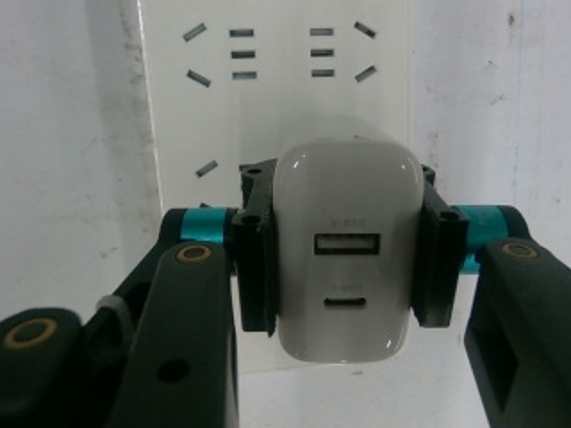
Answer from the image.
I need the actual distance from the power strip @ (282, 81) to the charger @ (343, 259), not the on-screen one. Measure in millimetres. 68 millimetres
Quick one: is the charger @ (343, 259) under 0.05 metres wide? yes
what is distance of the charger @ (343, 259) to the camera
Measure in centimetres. 8.5 centimetres
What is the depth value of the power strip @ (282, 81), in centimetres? 12.5 centimetres
